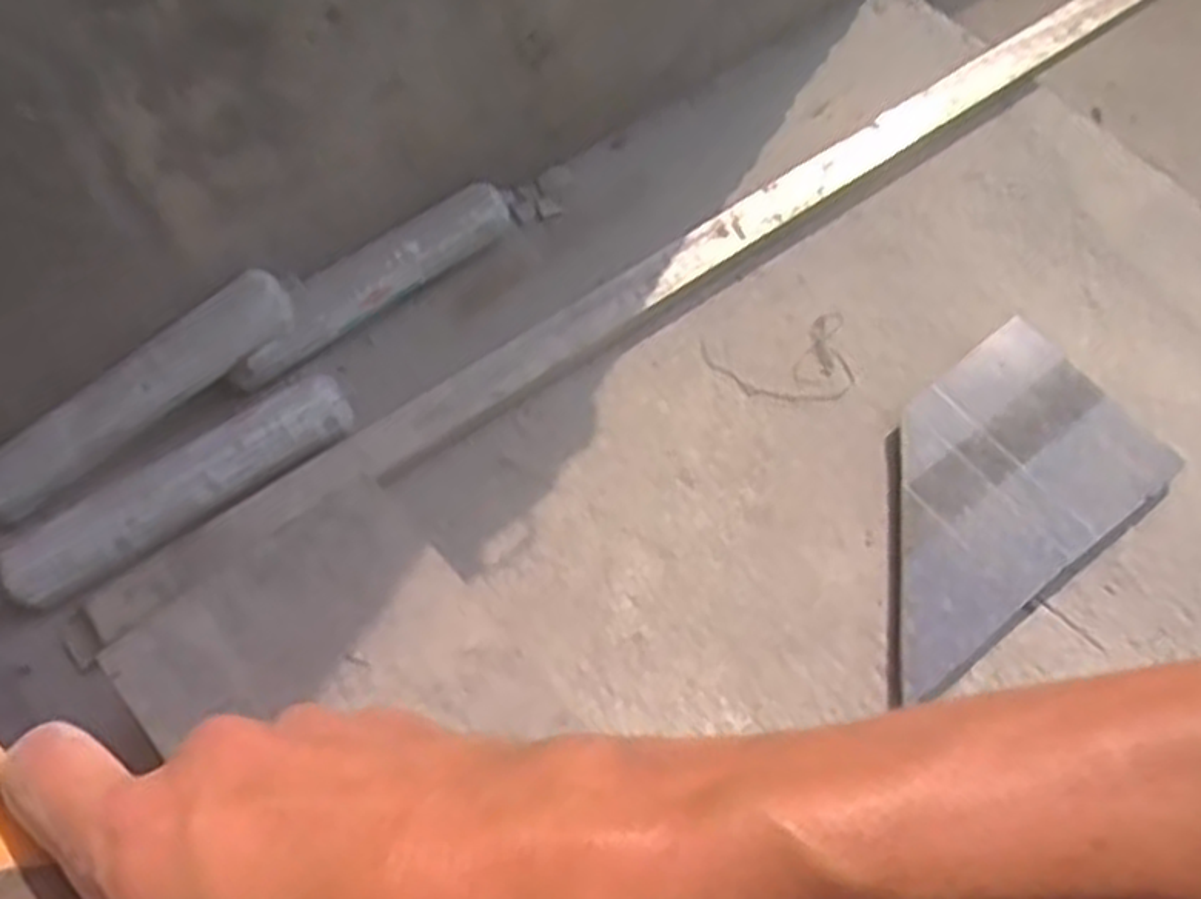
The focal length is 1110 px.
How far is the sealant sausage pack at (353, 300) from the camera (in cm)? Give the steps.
Endpoints: (228, 374), (506, 200)
True size ≈ 25.8 cm
Apparent size = √((506 - 228)² + (374 - 200)²) = 328 px
Depth = focal length × true size / apparent size = 1110 × 25.8 / 328 = 87.3 cm
